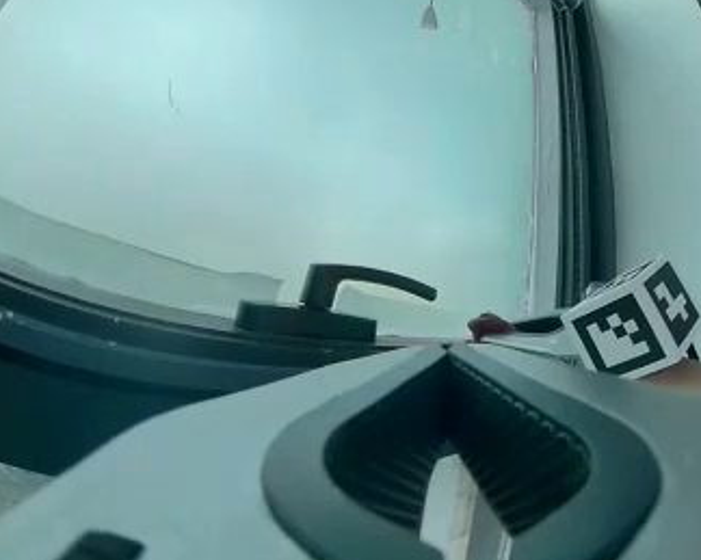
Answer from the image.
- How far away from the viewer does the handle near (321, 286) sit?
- 28.0 centimetres
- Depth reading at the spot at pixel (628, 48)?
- 39.7 centimetres
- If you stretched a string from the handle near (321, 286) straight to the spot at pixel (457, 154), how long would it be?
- 26.6 centimetres
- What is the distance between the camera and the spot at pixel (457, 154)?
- 39.9 centimetres
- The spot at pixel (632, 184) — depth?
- 41.9 centimetres
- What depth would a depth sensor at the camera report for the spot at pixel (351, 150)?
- 32.1 centimetres
